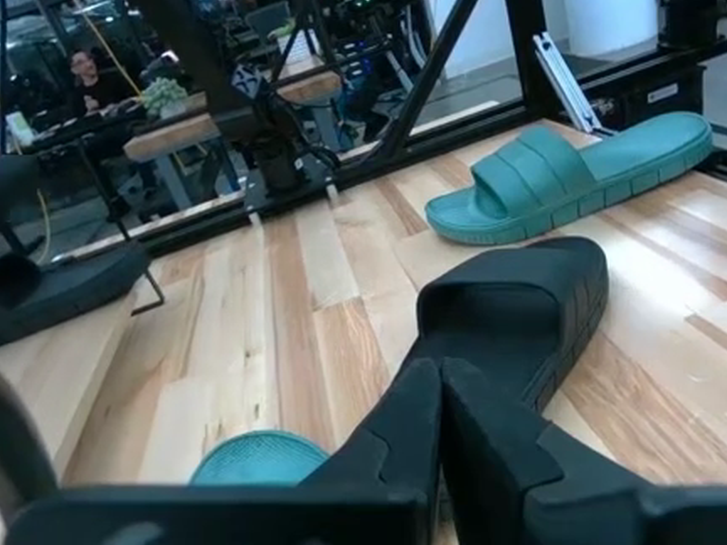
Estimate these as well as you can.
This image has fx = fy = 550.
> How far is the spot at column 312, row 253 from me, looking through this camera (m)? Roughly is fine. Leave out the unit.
0.59
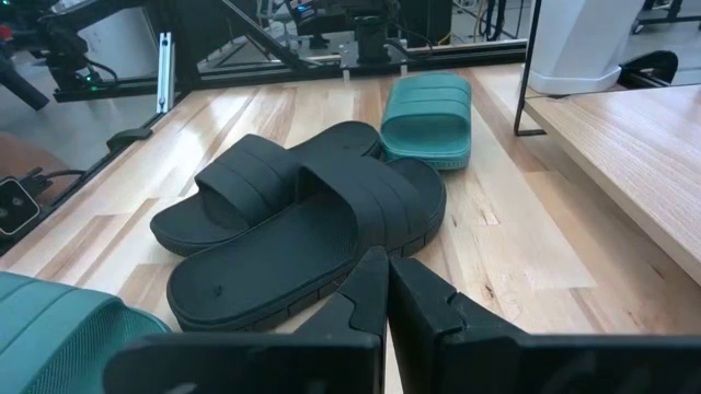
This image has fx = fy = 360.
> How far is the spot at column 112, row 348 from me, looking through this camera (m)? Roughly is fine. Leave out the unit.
0.21
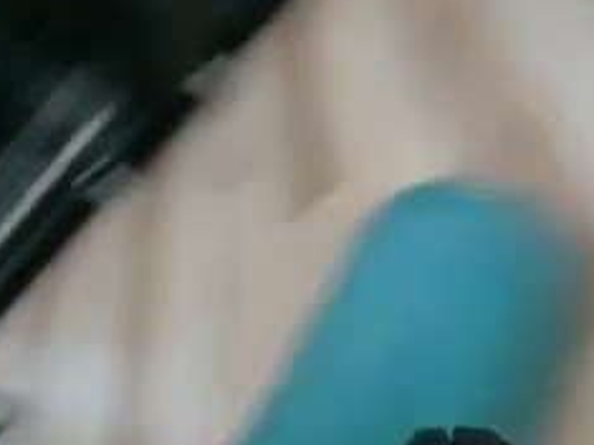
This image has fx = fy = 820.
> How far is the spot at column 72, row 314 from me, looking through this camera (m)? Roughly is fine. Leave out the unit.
0.54
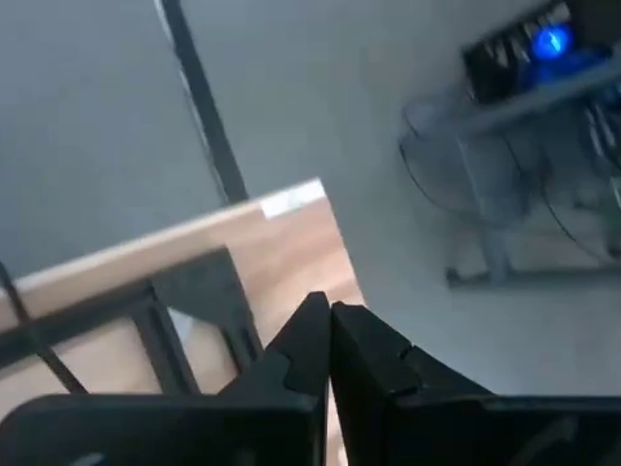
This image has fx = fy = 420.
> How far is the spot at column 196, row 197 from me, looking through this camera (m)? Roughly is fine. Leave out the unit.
1.21
